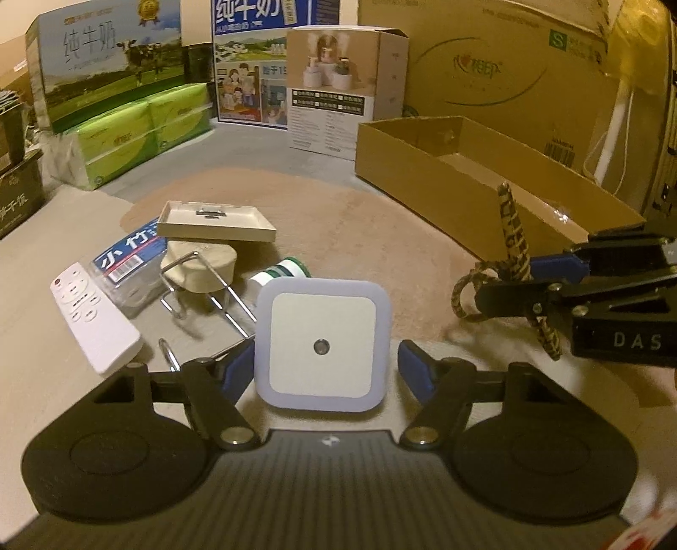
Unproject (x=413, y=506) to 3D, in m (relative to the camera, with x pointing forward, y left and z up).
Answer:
(0.041, -0.014, -0.040)

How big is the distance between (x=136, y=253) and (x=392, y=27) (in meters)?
0.465

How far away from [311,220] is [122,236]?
19.5 centimetres

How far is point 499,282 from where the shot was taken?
146 mm

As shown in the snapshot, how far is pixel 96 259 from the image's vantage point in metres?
0.196

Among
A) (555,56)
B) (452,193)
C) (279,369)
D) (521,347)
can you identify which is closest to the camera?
(279,369)

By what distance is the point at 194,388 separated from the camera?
0.261ft

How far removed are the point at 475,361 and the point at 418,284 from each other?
0.248 ft

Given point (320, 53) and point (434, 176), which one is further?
point (320, 53)

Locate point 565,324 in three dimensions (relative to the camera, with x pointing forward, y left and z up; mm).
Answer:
(101, -95, -23)

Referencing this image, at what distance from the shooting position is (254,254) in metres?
0.253

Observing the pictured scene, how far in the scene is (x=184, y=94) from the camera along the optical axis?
43.0cm

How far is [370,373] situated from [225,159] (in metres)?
0.371

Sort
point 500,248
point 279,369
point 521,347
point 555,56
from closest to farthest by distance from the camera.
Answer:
point 279,369 < point 521,347 < point 500,248 < point 555,56

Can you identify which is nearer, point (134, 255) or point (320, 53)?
point (134, 255)

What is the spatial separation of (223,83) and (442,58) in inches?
15.61

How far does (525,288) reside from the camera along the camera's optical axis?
0.129m

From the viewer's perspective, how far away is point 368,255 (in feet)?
0.846

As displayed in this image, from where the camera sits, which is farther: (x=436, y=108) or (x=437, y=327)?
(x=436, y=108)

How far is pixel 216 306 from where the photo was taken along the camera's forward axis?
0.195 m

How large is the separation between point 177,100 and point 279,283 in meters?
0.455

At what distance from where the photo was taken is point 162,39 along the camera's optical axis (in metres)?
0.380

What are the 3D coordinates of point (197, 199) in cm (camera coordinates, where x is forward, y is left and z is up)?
(32.2, 14.7, 7.6)
